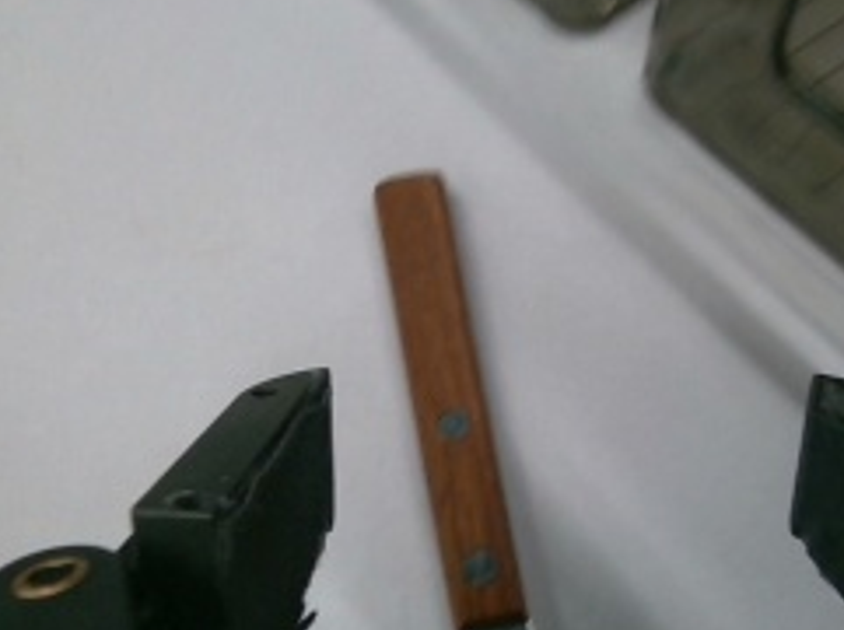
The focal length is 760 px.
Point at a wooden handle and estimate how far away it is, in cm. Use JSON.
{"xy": [457, 442], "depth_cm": 14.6}
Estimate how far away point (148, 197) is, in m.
0.182
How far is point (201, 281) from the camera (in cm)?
17.1
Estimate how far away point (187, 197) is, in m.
0.181
